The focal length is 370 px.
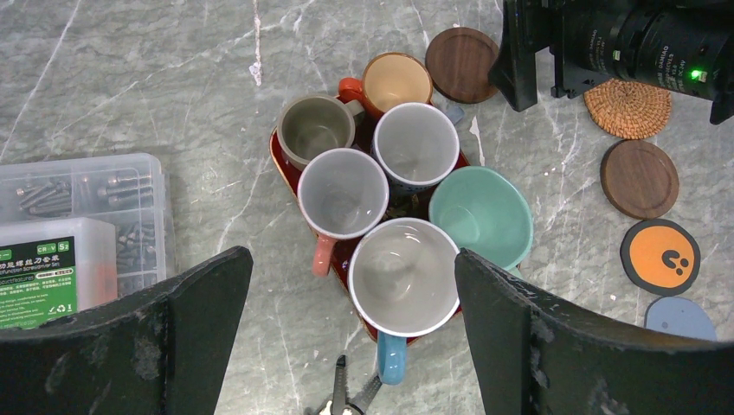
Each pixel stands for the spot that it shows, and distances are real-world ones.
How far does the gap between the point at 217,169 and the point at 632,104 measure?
1.513ft

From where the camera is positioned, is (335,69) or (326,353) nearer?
(326,353)

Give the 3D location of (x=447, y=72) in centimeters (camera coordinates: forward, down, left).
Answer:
(40.4, -14.9, -8.9)

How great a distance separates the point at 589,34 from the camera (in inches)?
11.05

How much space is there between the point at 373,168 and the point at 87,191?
254 millimetres

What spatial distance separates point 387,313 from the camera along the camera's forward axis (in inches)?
11.66

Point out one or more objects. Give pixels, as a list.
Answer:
- clear plastic box (78,224)

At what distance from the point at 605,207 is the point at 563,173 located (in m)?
0.059

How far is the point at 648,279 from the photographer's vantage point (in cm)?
39.1

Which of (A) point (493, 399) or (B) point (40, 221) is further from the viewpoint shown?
(B) point (40, 221)

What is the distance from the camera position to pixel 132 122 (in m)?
0.363

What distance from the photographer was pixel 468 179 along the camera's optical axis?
33.5 cm

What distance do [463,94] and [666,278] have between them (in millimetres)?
291

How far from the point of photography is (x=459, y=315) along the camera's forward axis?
0.365 meters

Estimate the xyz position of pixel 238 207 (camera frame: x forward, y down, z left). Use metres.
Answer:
(0.360, -0.003, 0.123)

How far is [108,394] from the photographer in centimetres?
6.9

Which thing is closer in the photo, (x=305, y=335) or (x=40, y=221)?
(x=40, y=221)

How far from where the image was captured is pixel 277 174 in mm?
370
